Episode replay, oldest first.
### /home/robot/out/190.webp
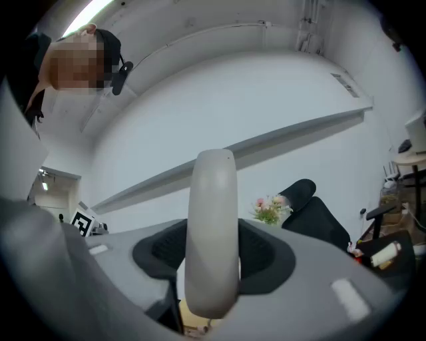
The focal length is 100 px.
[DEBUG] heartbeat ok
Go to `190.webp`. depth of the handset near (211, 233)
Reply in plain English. Looks like 8.5 cm.
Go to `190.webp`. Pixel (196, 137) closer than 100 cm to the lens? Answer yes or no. yes
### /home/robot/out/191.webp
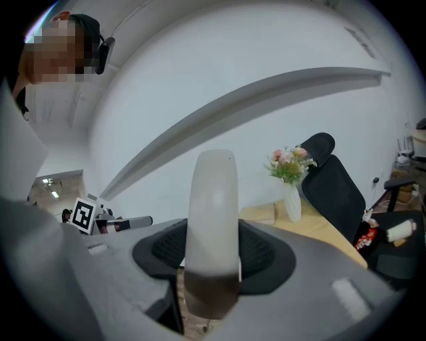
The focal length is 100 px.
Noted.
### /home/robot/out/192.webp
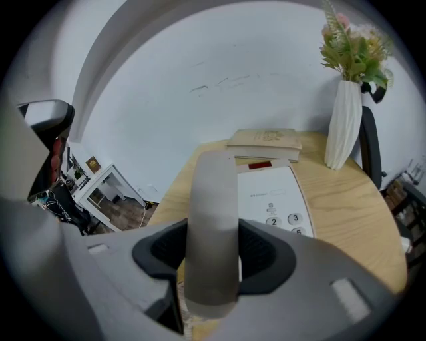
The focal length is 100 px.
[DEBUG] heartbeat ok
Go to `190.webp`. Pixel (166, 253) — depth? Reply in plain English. 6.5 cm from the camera.
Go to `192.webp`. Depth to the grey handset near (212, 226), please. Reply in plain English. The grey handset near (212, 226) sits about 8.9 cm away.
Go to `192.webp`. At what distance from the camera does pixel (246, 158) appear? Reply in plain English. Roughly 31.6 cm from the viewpoint.
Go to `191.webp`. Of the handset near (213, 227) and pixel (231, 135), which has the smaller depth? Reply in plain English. It looks like the handset near (213, 227) is nearer.
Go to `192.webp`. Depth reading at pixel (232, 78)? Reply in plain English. The camera is 30.9 cm from pixel (232, 78).
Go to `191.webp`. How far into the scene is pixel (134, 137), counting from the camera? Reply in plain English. Looks like 75.0 cm.
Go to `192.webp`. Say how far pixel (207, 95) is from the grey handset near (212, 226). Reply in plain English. They're about 46.7 cm apart.
